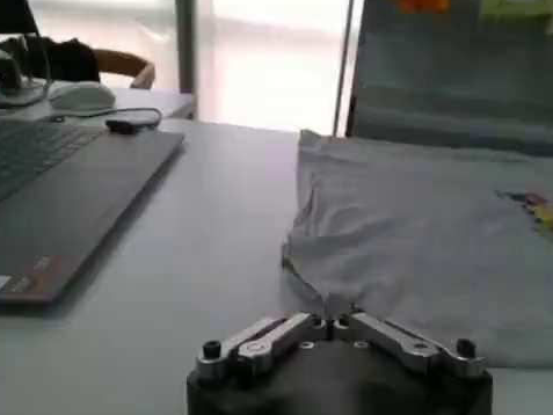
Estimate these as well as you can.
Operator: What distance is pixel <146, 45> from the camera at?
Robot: Roughly 1.752m.
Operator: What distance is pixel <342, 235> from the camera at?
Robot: Roughly 0.341m.
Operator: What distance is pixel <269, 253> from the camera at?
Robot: Roughly 0.319m.
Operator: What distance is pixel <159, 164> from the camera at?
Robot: Roughly 0.450m.
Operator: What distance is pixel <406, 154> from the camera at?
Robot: Roughly 0.579m.
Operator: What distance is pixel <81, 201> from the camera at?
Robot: Roughly 0.354m.
